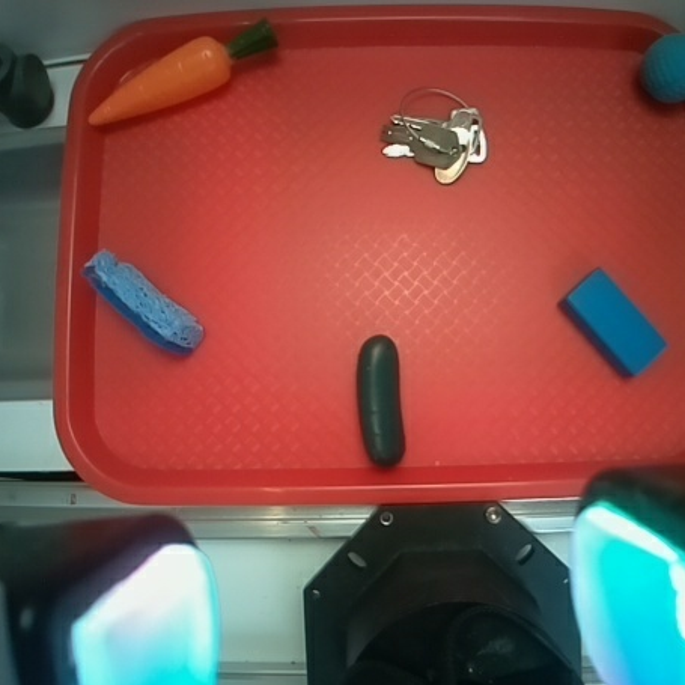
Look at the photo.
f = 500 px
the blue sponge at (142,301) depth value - 27.0 cm
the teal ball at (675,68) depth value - 28.7 cm
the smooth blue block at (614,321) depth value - 28.8 cm
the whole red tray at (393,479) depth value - 28.0 cm
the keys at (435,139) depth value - 30.2 cm
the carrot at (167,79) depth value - 28.6 cm
